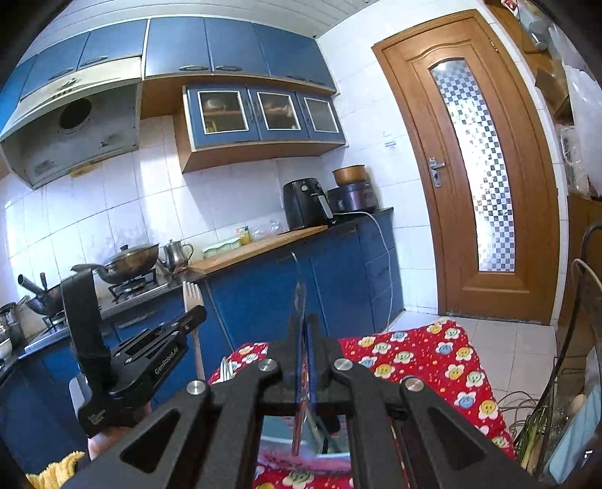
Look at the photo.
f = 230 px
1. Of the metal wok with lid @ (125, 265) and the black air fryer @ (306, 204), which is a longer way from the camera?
the black air fryer
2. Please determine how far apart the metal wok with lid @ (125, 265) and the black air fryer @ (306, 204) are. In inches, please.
37.7 in
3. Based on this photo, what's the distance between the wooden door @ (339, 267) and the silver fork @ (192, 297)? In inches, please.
38.5 in
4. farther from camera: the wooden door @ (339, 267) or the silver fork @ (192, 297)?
the wooden door
